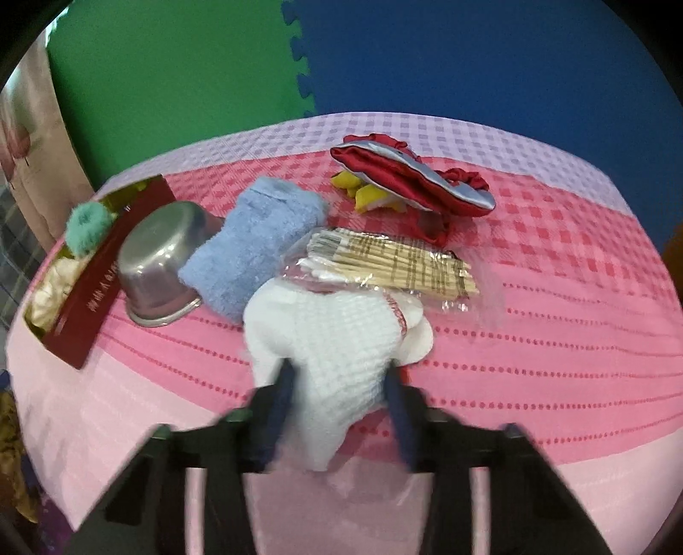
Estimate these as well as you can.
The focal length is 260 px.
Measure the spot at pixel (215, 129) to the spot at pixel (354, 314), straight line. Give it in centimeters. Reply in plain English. The distance separating the spot at pixel (215, 129) and the spot at pixel (354, 314) is roughly 51.7 cm.
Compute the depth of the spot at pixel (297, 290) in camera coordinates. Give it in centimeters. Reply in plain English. From the lens, the spot at pixel (297, 290) is about 14.2 cm away.
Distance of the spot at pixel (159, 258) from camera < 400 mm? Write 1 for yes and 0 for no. 1
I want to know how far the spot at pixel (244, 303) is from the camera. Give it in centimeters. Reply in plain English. The distance from the camera to the spot at pixel (244, 303) is 14.5 cm.
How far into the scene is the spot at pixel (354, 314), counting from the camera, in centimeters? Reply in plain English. Relative to the camera, the spot at pixel (354, 314) sits at a depth of 11.8 cm.
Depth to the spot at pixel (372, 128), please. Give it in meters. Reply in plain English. Measured from the camera, the spot at pixel (372, 128) is 0.318 m away.
